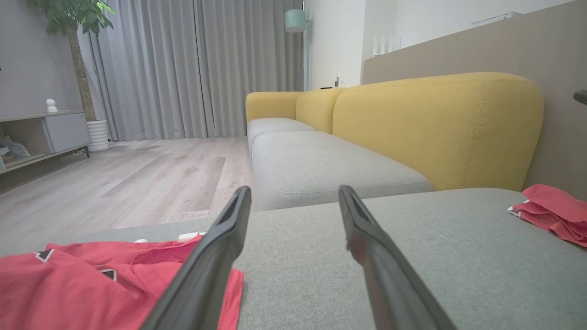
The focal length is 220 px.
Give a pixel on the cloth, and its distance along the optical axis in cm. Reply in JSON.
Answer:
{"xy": [91, 293], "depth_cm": 20.5}

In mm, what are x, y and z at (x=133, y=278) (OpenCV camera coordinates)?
(-171, 110, 232)

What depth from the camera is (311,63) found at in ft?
10.214

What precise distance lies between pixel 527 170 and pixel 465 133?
0.944 ft

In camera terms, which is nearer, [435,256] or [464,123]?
[435,256]

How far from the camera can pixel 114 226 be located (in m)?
1.070

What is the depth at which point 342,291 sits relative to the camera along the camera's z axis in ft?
0.807

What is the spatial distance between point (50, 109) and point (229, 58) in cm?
213.0

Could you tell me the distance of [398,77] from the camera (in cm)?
141.6

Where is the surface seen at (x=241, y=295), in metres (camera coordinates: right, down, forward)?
(-0.058, 0.132, 0.243)

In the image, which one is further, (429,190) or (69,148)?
(69,148)

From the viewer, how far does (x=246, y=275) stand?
0.271 meters

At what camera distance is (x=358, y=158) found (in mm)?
851

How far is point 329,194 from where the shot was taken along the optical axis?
2.141ft

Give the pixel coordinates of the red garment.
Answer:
[552,213]

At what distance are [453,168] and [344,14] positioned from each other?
6.413ft

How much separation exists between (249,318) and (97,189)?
1.848 meters

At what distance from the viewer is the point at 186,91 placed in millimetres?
3246

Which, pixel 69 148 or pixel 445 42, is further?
pixel 69 148
